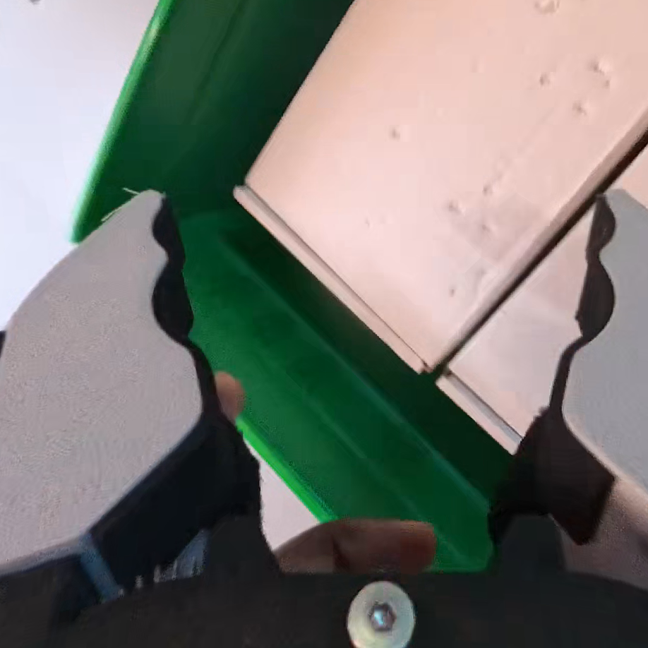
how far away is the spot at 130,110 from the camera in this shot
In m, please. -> 0.193 m.
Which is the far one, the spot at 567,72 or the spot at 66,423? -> The spot at 567,72.
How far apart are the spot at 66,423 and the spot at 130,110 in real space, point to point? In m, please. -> 0.146 m.
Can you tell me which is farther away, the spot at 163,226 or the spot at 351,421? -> The spot at 351,421.
